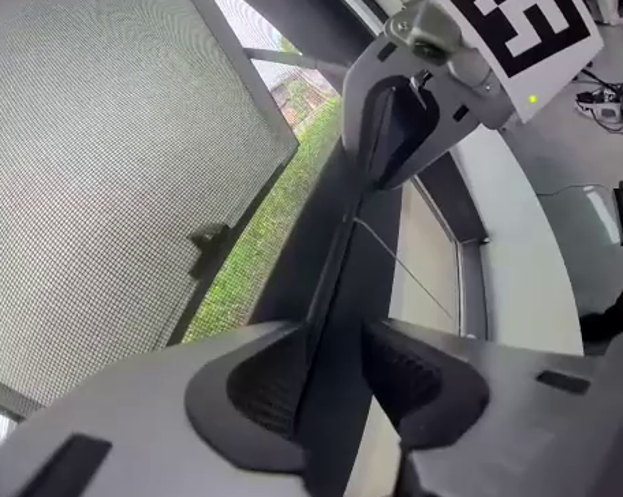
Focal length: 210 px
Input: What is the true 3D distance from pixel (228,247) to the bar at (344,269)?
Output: About 32.6 cm, straight-line.
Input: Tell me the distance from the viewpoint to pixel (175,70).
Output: 29.3 cm.
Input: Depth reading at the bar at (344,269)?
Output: 12.9 cm or so.
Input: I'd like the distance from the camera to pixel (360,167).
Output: It's roughly 16.7 cm from the lens.
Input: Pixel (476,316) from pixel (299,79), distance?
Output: Roughly 89.3 cm in a straight line.
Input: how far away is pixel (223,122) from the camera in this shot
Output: Depth: 40.9 cm.
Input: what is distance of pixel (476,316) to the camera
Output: It's roughly 55.9 cm from the lens.
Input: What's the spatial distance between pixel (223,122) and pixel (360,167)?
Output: roughly 41.1 cm
